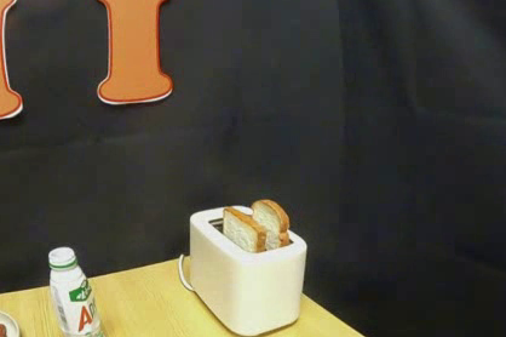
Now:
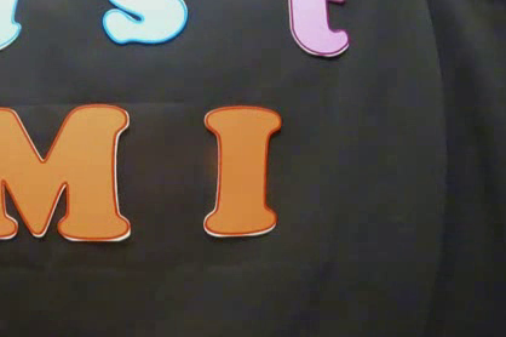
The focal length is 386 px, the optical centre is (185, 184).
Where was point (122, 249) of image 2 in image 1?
[16, 128]
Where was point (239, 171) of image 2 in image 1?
[130, 38]
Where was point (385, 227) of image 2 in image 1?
[283, 98]
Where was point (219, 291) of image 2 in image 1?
[119, 167]
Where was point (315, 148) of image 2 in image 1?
[205, 19]
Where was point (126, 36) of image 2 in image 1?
out of view
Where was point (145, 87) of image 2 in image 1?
out of view
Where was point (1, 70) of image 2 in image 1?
out of view
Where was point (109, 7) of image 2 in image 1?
out of view
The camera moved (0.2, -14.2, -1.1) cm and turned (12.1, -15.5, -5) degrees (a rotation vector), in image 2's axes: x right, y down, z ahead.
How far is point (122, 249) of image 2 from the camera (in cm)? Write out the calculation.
Same point in image 1: (16, 128)
Lens distortion: too large to triangulate
Estimated depth: about 81.3 cm
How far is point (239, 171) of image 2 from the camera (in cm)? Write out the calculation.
Same point in image 1: (130, 38)
Lens distortion: too large to triangulate
Estimated depth: about 82.3 cm
